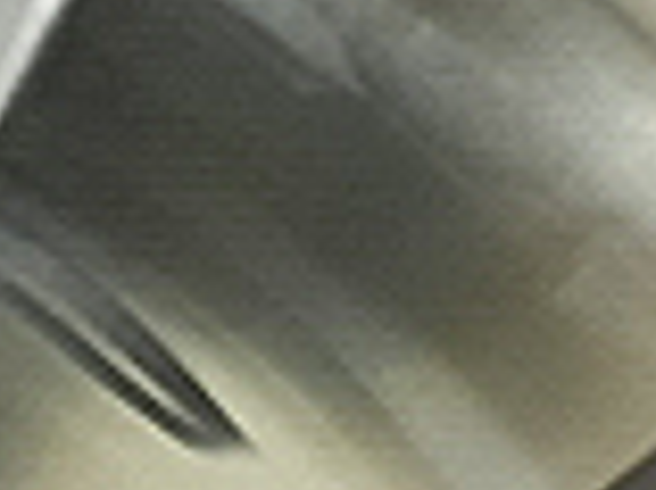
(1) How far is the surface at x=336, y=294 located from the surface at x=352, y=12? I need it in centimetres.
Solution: 9.7 cm
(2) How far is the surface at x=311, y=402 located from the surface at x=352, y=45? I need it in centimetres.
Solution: 14.4 cm
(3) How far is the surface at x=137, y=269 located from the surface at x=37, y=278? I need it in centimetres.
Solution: 2.6 cm
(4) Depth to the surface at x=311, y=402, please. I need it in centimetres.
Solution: 28.3 cm
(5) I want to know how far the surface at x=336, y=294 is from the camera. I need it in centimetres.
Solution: 24.7 cm
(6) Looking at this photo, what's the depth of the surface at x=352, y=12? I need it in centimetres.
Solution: 18.3 cm
